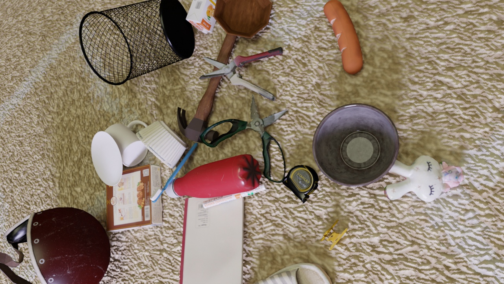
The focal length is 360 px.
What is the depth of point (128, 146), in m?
0.87
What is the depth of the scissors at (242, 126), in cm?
76.3
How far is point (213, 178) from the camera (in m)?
0.73
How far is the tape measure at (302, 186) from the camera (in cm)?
69.8
